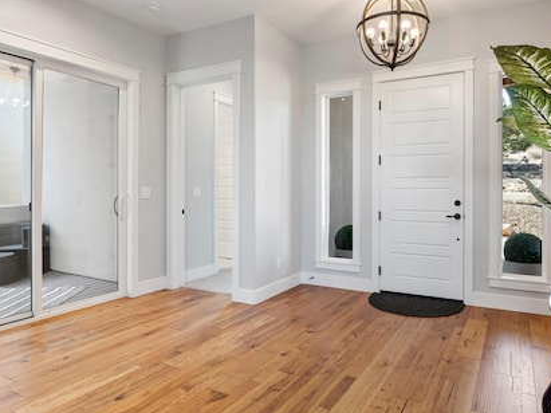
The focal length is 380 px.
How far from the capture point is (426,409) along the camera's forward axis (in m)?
2.04

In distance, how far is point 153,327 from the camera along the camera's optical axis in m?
3.44

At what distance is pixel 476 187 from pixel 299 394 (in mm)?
2784

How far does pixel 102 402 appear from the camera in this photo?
225 centimetres

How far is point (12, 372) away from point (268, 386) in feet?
5.55

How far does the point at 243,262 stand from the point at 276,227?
1.90ft

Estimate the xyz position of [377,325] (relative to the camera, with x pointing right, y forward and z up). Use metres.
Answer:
(0.92, 3.34, -1.05)

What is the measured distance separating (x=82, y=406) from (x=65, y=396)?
196 millimetres

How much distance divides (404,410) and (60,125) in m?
3.90

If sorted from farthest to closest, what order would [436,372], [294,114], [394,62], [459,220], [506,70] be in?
[294,114] → [459,220] → [394,62] → [436,372] → [506,70]

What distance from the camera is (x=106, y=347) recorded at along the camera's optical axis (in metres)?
3.03

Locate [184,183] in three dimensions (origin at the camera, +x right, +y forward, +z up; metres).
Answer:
(-1.11, 4.87, 0.30)

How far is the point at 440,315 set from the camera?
11.5 feet

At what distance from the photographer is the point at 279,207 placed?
4468mm

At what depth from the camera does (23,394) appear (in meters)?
2.38

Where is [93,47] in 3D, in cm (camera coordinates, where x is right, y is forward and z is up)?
(-181, 400, 161)

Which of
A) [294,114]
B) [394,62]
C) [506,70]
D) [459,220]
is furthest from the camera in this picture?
[294,114]

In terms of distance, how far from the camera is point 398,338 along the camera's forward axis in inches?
119

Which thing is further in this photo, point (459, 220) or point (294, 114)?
point (294, 114)

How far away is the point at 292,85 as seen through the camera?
464 cm

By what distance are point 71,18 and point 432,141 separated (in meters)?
3.81

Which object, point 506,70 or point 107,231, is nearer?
point 506,70
